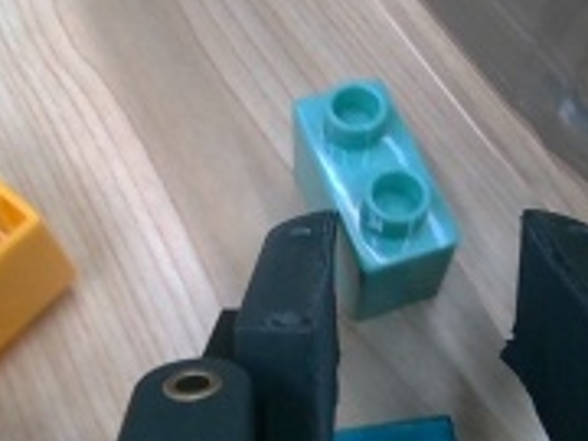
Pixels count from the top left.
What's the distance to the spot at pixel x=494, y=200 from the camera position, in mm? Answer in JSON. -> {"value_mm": 124}
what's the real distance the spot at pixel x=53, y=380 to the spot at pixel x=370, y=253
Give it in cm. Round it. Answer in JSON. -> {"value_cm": 6}
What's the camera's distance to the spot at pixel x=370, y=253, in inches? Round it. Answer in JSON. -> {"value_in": 3}
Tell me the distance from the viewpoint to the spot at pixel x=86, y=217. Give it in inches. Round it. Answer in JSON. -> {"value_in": 5}
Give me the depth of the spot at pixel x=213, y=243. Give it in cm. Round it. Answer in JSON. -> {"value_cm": 12}
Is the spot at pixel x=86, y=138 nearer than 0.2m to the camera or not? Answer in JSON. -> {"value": true}
